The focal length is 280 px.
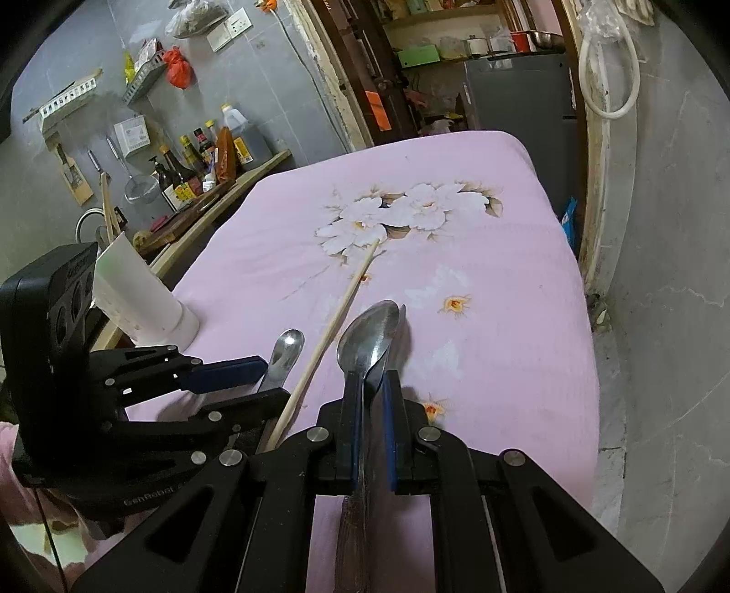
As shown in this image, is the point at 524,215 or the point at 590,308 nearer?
the point at 524,215

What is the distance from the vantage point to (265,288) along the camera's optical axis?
0.25 meters

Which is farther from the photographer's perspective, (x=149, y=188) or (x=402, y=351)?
(x=149, y=188)

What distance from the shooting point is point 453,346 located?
0.14 m

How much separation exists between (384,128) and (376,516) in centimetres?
156.7

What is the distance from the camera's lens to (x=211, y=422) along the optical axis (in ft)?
0.36

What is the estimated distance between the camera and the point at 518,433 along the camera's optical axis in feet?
0.32

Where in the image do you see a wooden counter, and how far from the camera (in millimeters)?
[241, 182], 676 millimeters

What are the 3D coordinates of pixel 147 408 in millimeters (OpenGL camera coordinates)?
(-208, -96, -192)

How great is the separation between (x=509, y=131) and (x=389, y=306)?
1078mm

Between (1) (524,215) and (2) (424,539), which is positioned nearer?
(2) (424,539)

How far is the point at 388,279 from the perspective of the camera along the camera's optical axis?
19.1cm

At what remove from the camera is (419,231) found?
0.729ft

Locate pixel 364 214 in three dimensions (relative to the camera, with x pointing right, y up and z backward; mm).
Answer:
(-3, 96, -279)

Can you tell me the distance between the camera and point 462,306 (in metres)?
0.15

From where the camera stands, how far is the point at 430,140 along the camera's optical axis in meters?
0.36

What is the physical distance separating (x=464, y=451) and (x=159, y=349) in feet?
0.63

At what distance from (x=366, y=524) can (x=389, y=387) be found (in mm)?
63

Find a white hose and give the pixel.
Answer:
(607, 59)
